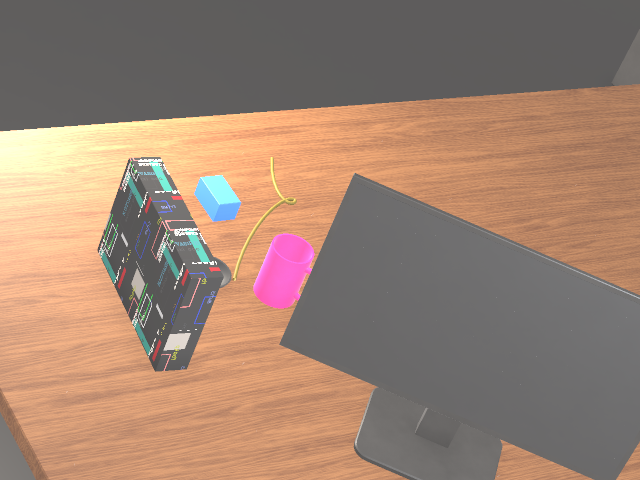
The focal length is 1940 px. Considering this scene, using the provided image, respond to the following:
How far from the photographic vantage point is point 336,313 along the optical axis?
2.86 meters

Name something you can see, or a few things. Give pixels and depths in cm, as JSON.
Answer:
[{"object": "block", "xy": [217, 198], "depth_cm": 319.9}, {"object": "mug", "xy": [283, 271], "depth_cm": 305.3}]

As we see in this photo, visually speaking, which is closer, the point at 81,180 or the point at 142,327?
the point at 142,327

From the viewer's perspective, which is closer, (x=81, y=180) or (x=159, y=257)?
(x=159, y=257)

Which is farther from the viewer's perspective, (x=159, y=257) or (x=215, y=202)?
(x=215, y=202)

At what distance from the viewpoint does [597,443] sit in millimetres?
2882

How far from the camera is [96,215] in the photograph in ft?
10.26

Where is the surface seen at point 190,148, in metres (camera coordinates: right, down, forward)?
(-0.223, -0.157, 3.346)

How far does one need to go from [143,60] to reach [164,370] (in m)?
2.08

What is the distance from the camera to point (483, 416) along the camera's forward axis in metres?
2.90

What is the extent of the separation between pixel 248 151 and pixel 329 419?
63.6 cm

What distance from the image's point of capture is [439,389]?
9.495 feet

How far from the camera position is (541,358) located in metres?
2.82

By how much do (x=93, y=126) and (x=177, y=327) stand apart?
0.59 m

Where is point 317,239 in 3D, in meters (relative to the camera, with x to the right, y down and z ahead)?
(-0.004, -0.001, 3.270)

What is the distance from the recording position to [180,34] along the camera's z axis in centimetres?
501.0

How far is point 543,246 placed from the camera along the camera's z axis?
3472 millimetres

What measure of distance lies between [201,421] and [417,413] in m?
0.36
